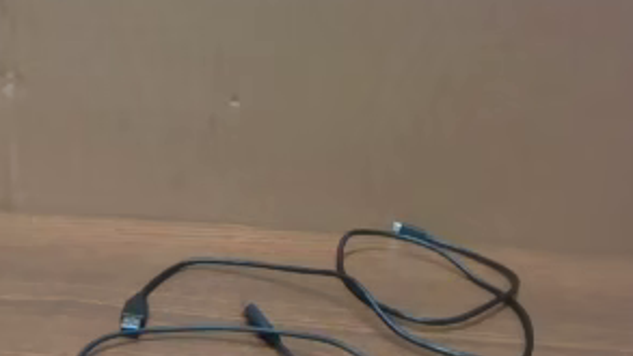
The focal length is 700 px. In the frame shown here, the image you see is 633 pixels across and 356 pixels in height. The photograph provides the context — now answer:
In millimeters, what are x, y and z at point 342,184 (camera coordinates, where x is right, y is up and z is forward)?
(20, -7, 637)

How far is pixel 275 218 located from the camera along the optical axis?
64.0 cm

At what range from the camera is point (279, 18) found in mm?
585

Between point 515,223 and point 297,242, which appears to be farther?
point 515,223

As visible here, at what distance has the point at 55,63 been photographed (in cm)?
57.1

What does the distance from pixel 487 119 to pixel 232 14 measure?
23.4 cm

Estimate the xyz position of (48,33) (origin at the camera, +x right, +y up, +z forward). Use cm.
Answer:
(-22.0, 12.0, 56.3)

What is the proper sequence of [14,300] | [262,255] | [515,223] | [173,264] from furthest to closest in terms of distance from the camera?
[515,223]
[262,255]
[173,264]
[14,300]

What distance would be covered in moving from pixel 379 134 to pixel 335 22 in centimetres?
10.2

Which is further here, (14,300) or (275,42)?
(275,42)

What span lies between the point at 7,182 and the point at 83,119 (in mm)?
93

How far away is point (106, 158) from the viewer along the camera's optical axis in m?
0.602

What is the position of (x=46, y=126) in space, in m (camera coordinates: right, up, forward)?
(-0.234, 0.046, 0.586)

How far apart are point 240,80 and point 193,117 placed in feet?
0.166

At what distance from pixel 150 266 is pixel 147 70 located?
0.166m

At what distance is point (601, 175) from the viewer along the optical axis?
2.178ft

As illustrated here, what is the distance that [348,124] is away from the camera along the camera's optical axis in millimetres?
620

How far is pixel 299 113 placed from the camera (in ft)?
2.008

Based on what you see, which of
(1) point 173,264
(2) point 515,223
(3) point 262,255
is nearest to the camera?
(1) point 173,264

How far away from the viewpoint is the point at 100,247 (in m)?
0.558

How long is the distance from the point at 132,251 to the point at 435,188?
0.895 feet

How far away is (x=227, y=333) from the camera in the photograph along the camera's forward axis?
0.463 metres

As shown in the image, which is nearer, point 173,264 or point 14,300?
point 14,300
